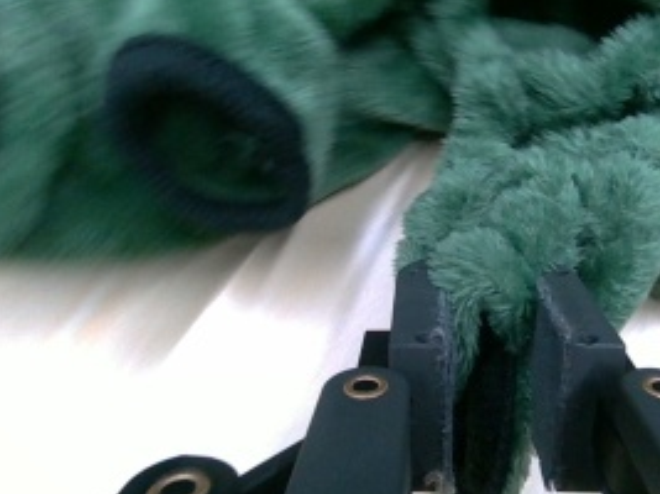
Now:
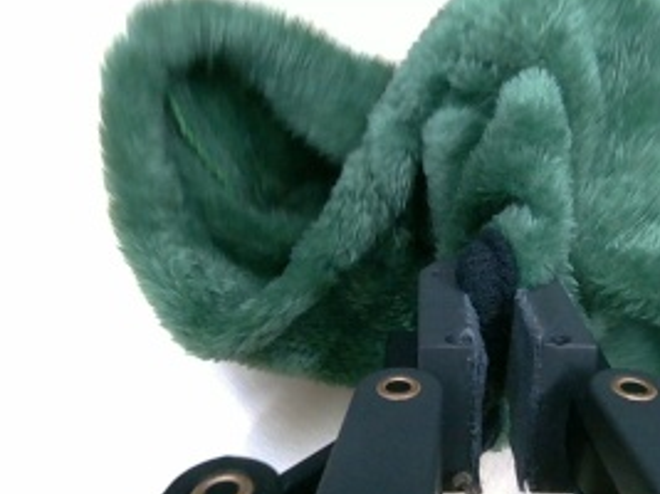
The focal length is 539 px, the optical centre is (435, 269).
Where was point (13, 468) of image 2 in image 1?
out of view
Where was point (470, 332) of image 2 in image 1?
on the gripper
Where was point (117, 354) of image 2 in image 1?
out of view
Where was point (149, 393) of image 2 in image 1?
out of view
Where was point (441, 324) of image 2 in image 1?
on the gripper
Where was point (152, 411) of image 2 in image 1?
out of view
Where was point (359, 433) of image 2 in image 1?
on the gripper
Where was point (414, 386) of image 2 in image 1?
on the gripper
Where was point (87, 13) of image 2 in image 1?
out of view
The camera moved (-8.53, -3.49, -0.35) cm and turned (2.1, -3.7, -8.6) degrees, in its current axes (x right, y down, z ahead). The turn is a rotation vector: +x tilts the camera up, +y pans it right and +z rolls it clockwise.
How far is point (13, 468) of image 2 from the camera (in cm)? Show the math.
In image 1: out of view, so can't triangulate
Estimated depth ≈ 13.1 cm
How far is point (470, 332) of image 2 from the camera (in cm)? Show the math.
In image 1: it moves with the camera, so can't triangulate
Estimated depth ≈ 8.1 cm
